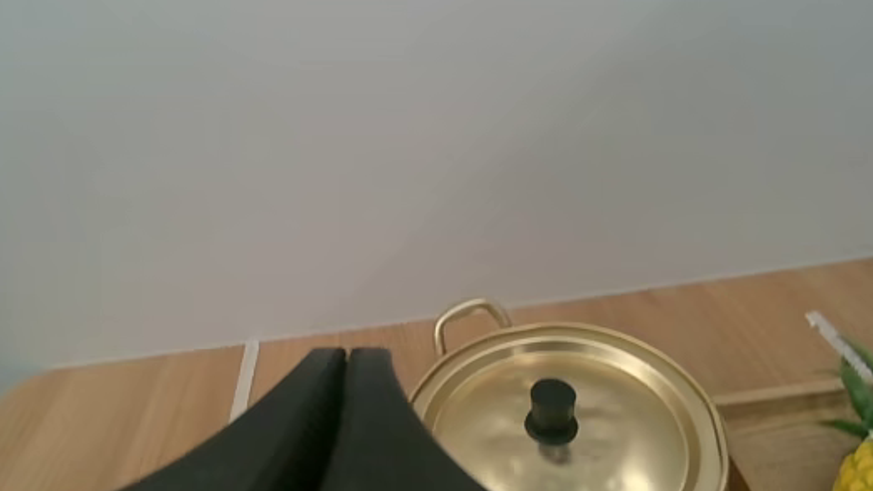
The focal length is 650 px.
Looking at the black knob, how wide is it (centimetres)? Leave out the unit.
=> 2.1
What's the overall length of the black knob (centimetres)? Leave out the unit.
=> 3.0
For this image, determine the depth of the black knob. (in centimetres) Leave out the unit.
=> 31.5
Need depth of the gold pot from the camera. (in centimetres) Leave out the unit.
=> 31.1
